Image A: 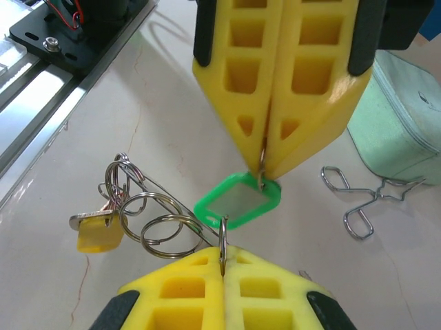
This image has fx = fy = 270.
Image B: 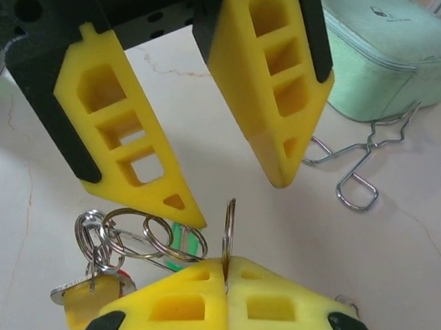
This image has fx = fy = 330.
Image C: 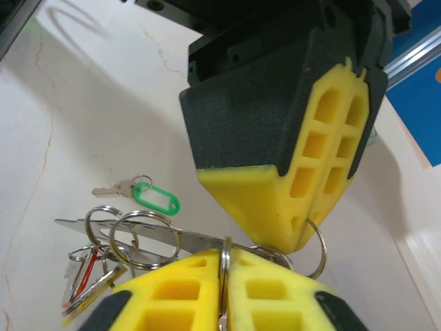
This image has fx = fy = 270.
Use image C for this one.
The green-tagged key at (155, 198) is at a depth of 0.252 m.
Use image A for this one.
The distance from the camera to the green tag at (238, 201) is 0.100 m.
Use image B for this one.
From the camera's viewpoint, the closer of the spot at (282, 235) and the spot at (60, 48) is the spot at (60, 48).
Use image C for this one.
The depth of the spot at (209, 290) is 0.065 m.
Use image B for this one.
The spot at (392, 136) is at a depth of 0.419 m.
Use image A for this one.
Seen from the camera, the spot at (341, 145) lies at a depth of 0.426 m.
